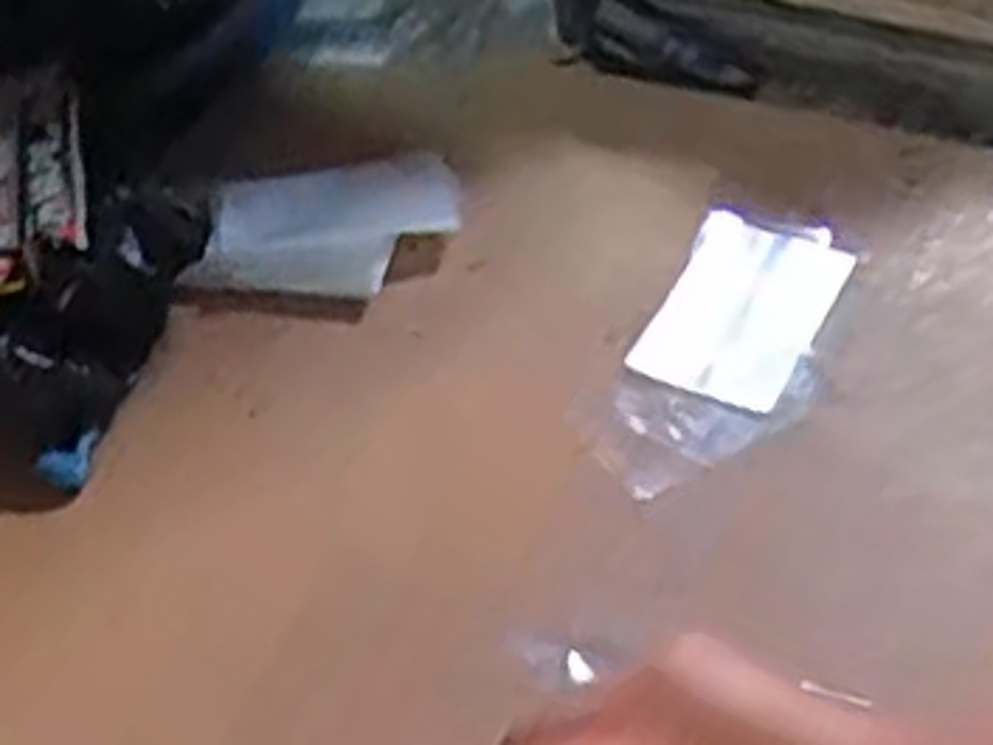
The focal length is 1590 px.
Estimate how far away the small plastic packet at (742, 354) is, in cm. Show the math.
Opposite edges: (806, 225), (646, 501)
Actual size ≈ 14.0 cm
Size in the image = √((806 − 646)² + (501 − 225)²) = 319 px
Depth = focal length × actual size / size in the image = 1590 × 14.0 / 319 = 69.8 cm
